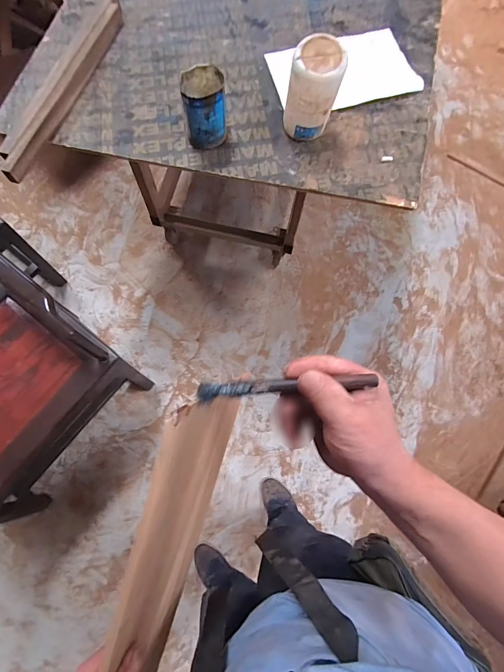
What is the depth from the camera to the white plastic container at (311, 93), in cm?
64.2
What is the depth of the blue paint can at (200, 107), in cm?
67.4
